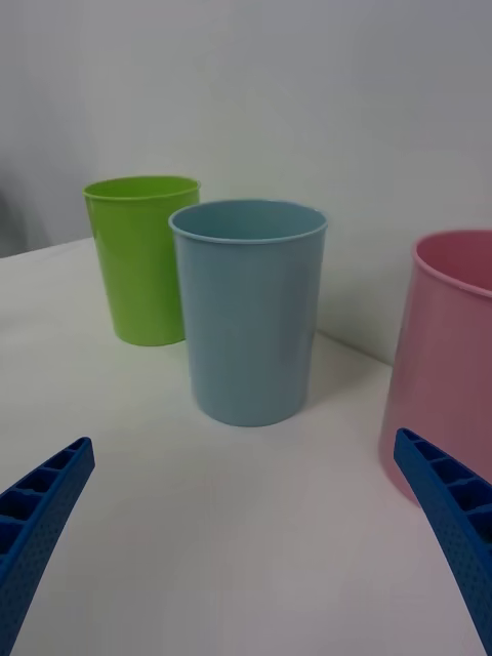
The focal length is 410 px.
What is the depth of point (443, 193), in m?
0.439
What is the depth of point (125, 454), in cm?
43.1
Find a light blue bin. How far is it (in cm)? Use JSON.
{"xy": [250, 290], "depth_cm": 37.4}
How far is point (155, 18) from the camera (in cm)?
66.5
